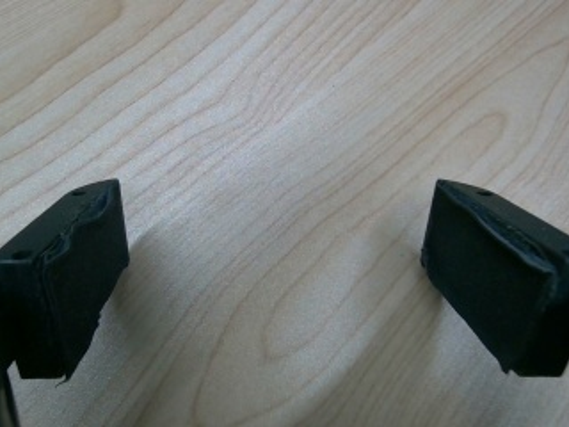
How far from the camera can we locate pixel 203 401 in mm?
88

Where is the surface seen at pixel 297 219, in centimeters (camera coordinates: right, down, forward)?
(0.3, 0.2, 10.8)

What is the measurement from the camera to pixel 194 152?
0.114 meters

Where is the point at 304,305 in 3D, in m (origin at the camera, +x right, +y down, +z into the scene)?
(0.005, 0.023, 0.099)

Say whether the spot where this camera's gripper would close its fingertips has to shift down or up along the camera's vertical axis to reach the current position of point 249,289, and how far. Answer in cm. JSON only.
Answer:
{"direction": "down", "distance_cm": 1.7}

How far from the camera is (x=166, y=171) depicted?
0.362 ft

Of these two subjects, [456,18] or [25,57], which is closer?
[25,57]

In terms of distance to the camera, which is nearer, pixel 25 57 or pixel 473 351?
pixel 473 351

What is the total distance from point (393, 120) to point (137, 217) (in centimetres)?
8.4

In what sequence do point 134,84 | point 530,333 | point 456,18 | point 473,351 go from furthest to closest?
point 456,18 → point 134,84 → point 473,351 → point 530,333

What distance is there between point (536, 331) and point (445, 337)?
37 millimetres

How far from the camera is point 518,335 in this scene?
67 mm

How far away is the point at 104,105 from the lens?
0.117 meters

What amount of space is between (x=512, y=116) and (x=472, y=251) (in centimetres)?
7.5

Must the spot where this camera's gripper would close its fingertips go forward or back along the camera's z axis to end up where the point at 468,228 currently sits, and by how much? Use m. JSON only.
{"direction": "back", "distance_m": 0.034}

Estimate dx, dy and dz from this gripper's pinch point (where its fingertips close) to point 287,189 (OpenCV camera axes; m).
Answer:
(0.001, -0.009, 0.000)

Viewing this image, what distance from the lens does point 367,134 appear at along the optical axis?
12.2 cm

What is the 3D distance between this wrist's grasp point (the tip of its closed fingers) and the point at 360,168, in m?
0.028

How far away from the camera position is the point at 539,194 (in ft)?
0.392

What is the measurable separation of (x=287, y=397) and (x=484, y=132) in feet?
0.326

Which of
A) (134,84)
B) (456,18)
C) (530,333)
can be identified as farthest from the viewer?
(456,18)

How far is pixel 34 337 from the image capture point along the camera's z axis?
0.197ft

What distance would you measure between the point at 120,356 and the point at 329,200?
0.069 metres

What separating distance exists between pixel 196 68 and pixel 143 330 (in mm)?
85

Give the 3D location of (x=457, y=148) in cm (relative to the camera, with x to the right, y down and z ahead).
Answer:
(5.3, -2.0, 12.3)

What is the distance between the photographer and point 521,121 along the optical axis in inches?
5.12

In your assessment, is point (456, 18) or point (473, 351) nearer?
point (473, 351)
